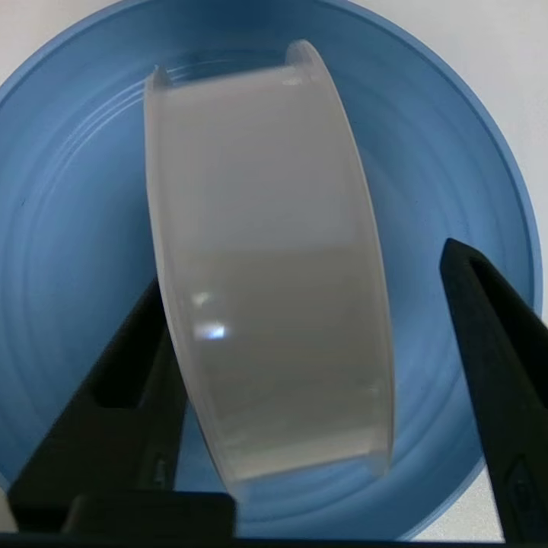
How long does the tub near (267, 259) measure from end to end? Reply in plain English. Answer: The physical length of the tub near (267, 259) comes to roughly 8.6 cm.
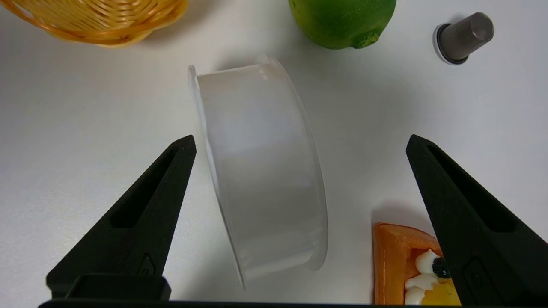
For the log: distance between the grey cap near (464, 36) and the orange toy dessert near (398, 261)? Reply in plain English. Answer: As the crow flies, the grey cap near (464, 36) to the orange toy dessert near (398, 261) is 17.4 cm.
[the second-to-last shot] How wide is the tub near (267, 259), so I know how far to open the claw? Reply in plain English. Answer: In reality, the tub near (267, 259) is 4.1 cm wide.
